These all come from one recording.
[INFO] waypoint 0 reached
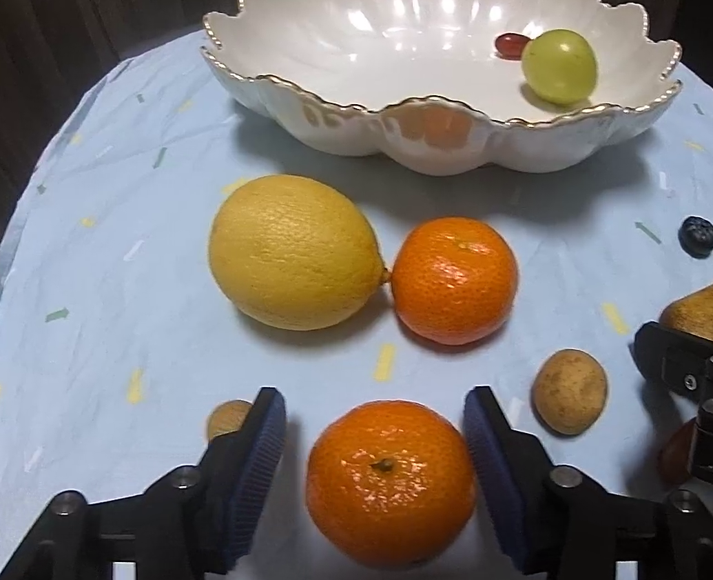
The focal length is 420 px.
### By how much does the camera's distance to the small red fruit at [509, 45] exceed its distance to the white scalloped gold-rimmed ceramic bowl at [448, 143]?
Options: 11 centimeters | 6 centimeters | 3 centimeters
11 centimeters

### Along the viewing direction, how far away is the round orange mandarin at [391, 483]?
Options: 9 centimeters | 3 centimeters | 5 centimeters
9 centimeters

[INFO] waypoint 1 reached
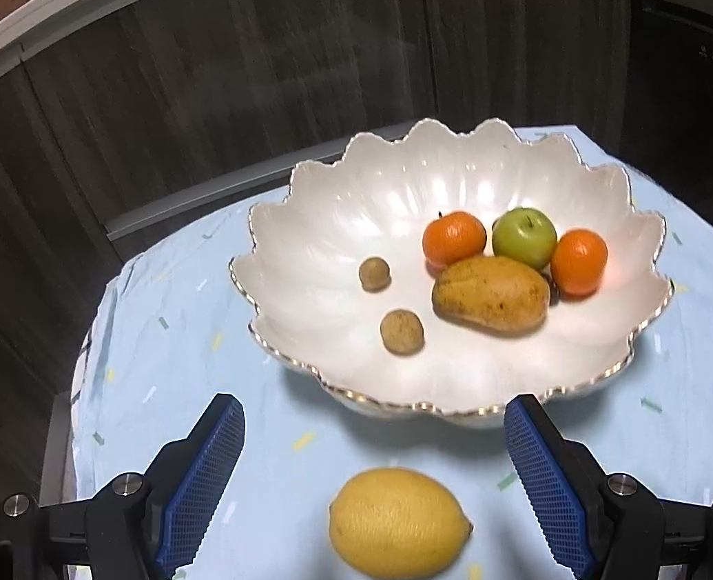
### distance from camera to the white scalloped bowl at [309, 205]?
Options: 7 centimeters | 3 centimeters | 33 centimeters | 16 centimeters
33 centimeters

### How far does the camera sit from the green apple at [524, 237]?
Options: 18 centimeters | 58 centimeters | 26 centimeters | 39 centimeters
26 centimeters

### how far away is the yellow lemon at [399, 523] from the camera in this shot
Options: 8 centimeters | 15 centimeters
15 centimeters

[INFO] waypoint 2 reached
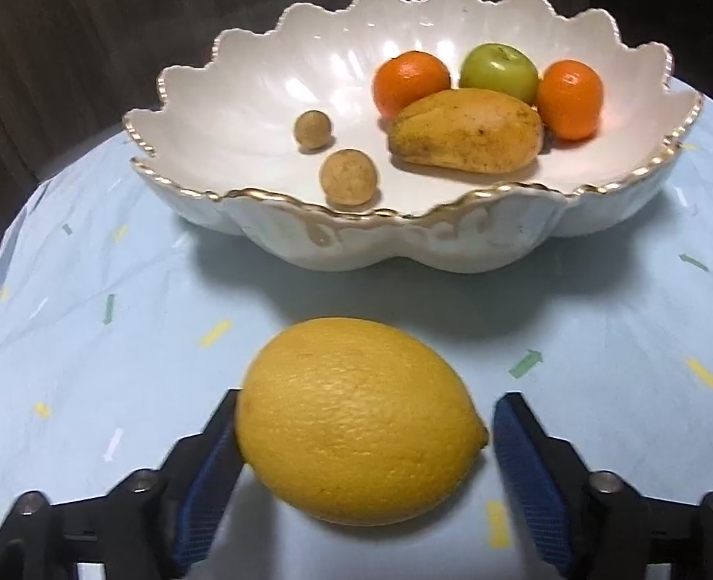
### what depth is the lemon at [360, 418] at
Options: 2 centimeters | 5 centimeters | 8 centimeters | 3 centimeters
8 centimeters

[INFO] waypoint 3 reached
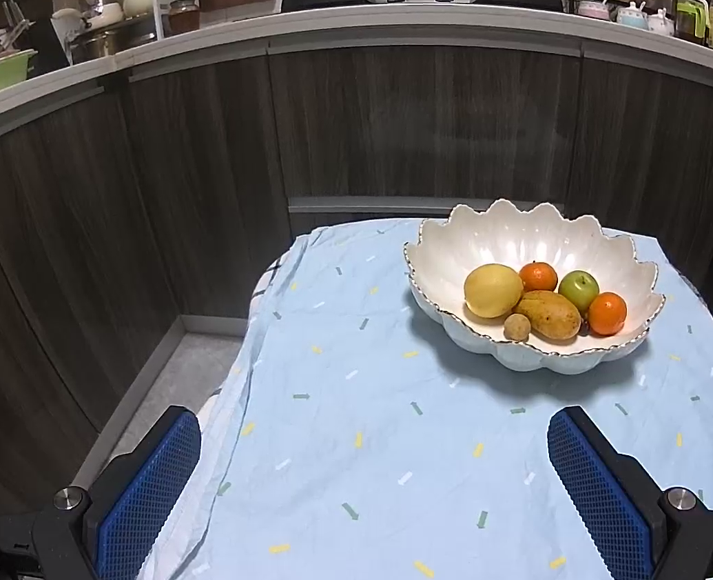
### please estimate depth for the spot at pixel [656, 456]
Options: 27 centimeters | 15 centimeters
27 centimeters

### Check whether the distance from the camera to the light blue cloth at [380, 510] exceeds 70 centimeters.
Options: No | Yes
No

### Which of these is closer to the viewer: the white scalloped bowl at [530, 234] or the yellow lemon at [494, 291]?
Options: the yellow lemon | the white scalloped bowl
the yellow lemon

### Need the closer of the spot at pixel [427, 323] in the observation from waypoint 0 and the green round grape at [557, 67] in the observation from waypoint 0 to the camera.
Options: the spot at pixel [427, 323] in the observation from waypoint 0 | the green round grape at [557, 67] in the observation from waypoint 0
the spot at pixel [427, 323] in the observation from waypoint 0

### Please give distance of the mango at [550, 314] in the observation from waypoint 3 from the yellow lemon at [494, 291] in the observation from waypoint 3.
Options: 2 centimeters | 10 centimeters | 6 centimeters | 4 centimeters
6 centimeters

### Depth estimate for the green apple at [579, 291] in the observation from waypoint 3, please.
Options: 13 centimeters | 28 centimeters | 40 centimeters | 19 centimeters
40 centimeters

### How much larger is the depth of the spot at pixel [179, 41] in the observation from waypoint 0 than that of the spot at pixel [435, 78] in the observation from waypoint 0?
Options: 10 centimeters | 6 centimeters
10 centimeters

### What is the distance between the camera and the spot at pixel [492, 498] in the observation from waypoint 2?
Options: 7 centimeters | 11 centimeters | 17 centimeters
11 centimeters

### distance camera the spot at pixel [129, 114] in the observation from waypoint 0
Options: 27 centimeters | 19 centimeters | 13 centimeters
27 centimeters

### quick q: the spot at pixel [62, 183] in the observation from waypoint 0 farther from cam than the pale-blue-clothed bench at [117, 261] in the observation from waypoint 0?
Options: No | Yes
Yes

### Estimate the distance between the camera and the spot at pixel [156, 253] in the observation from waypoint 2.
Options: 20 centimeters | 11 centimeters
20 centimeters

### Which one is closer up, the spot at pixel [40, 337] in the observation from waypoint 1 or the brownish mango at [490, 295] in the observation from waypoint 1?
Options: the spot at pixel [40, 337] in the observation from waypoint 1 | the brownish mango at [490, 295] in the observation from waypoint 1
the brownish mango at [490, 295] in the observation from waypoint 1

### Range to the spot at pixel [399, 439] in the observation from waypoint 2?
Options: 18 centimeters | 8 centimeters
8 centimeters

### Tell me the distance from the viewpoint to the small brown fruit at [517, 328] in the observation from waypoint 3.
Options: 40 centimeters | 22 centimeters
40 centimeters

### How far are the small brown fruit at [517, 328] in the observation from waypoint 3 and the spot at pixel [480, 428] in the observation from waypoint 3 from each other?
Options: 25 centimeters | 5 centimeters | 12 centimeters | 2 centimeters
12 centimeters

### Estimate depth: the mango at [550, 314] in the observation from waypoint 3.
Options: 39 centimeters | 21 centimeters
39 centimeters

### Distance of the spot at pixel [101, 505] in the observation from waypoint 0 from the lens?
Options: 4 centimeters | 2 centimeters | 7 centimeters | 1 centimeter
7 centimeters

